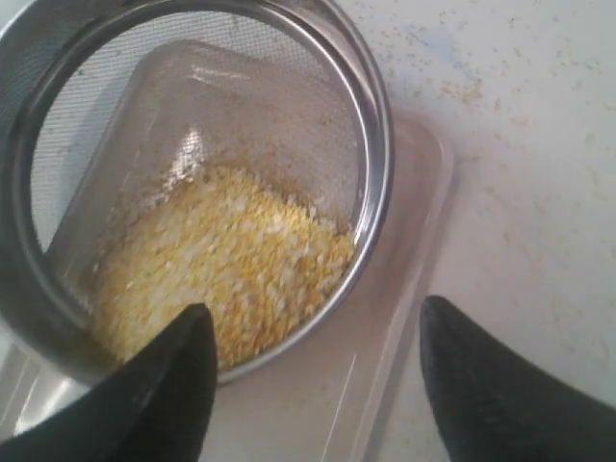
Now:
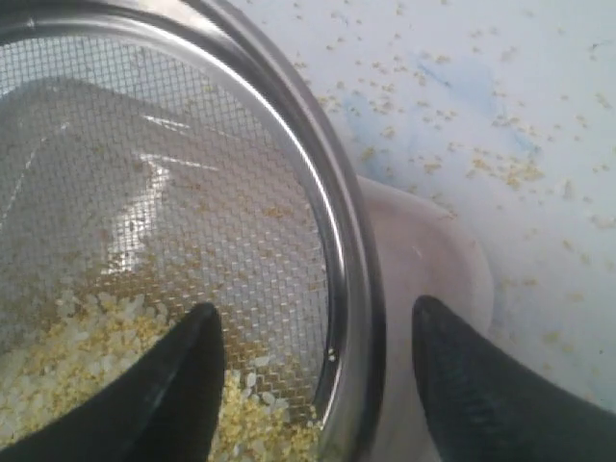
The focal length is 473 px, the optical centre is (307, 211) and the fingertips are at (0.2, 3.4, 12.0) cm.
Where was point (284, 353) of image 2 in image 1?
[330, 202]
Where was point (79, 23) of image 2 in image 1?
[213, 2]
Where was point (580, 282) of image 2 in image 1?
[505, 157]
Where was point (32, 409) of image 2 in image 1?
[185, 226]
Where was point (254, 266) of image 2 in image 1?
[310, 153]
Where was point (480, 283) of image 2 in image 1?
[447, 159]
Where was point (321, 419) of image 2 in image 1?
[355, 229]
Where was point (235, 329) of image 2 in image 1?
[299, 190]
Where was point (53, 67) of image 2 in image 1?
[183, 32]
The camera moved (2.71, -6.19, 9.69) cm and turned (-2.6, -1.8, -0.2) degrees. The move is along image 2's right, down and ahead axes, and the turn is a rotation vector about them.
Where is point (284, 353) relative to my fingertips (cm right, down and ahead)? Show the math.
Same point in image 1: (330, 202)
Lens distortion: small
Without the rotation = (330, 202) rotated by (2.6, 1.8, 0.2) degrees = (345, 181)
Disparity in y = 181 - 353 = -172 px
Pixels from centre = 181 - 211 = -30 px
Depth = (focal length * move down - pixels from centre * move ahead) / disparity = (473 * (-6.19) - (-30) * 9.69) / (-172) = (-2927.87 - (-290.7)) / (-172) = -2637.17 / (-172) = 15.3 cm
Right of the camera = (x - centre x) * depth / focal length = (284 - 307) * 15.3 / 473 = -0.7 cm
Down from the camera = (y - centre y) * depth / focal length = (353 - 211) * 15.3 / 473 = 4.6 cm
From the fingertips = (right, down, depth) - fingertips = (-0.7, 4.6, 15.3) - (0.2, 3.4, 12.0) = (-0.9, 1.2, 3.3) cm
Between the fingers? no
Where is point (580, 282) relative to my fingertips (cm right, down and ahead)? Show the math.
Same point in image 1: (505, 157)
Lens distortion: small
Without the rotation = (505, 157) rotated by (2.6, 1.8, 0.2) degrees = (524, 135)
Disparity in y = 135 - 282 = -147 px
Pixels from centre = 135 - 211 = -76 px
Depth = (focal length * move down - pixels from centre * move ahead) / disparity = (473 * (-6.19) - (-76) * 9.69) / (-147) = (-2927.87 - (-736.44)) / (-147) = -2191.43 / (-147) = 14.9 cm
Right of the camera = (x - centre x) * depth / focal length = (580 - 307) * 14.9 / 473 = 8.6 cm
Down from the camera = (y - centre y) * depth / focal length = (282 - 211) * 14.9 / 473 = 2.2 cm
From the fingertips = (right, down, depth) - fingertips = (8.6, 2.2, 14.9) - (0.2, 3.4, 12.0) = (8.4, -1.2, 2.9) cm
Between the fingers? no
